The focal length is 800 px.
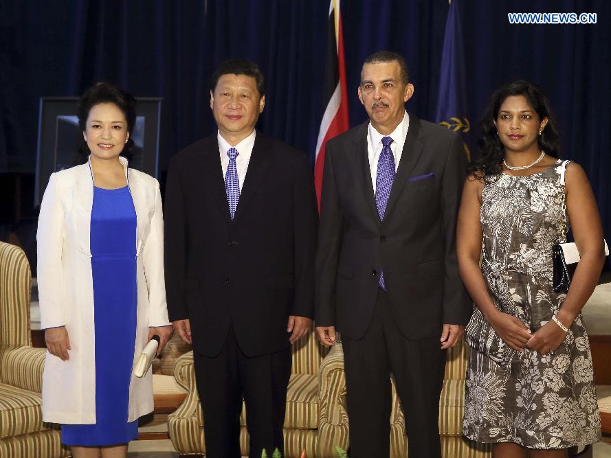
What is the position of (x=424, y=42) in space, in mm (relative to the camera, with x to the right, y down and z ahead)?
(1082, -1700, 7314)

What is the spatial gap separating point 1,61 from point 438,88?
13.1ft

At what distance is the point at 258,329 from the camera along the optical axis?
9.31 feet

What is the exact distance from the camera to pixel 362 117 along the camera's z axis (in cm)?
729

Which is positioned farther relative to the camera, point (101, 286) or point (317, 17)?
point (317, 17)

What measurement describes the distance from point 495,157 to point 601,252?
18.9 inches

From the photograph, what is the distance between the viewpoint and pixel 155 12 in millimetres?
7241

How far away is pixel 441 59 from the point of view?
706cm

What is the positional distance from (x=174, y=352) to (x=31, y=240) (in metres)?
3.43

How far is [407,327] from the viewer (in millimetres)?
2716

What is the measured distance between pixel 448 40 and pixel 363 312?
4.60 metres

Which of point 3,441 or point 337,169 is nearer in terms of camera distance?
point 337,169

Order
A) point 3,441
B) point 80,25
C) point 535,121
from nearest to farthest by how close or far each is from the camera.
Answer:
point 535,121 → point 3,441 → point 80,25

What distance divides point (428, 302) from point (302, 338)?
156 cm

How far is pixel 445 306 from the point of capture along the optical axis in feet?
8.97

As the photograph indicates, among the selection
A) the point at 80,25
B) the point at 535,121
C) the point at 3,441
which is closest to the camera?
the point at 535,121

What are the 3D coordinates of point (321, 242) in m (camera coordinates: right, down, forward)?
(0.06, 0.05, 2.82)

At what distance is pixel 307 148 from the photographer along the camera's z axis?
24.3ft

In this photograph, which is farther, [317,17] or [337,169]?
[317,17]

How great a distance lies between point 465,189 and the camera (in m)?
2.79

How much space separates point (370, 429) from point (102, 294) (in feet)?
3.45

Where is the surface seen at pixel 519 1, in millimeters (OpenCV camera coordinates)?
(1961, -2093, 7375)

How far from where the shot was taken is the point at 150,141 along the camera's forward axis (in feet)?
18.4
